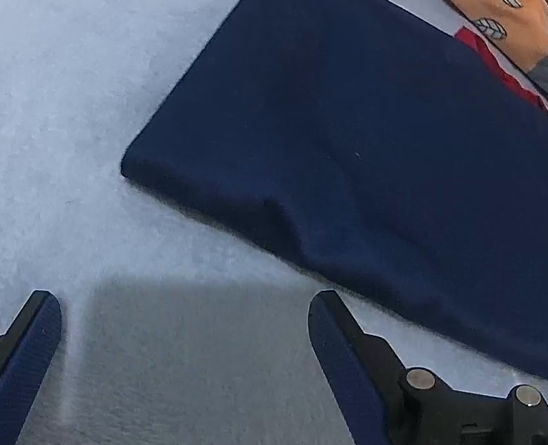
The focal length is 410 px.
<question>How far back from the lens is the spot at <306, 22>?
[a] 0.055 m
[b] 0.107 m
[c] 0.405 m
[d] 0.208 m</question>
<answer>[d] 0.208 m</answer>
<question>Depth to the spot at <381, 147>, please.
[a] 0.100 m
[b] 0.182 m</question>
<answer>[b] 0.182 m</answer>
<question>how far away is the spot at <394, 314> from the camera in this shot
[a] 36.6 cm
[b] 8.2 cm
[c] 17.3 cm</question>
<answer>[c] 17.3 cm</answer>
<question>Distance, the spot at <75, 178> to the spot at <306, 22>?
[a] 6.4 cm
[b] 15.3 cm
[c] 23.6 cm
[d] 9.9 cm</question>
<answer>[b] 15.3 cm</answer>
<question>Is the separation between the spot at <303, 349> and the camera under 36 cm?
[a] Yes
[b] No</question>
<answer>[a] Yes</answer>
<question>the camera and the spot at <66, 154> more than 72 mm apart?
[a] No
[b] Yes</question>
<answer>[b] Yes</answer>
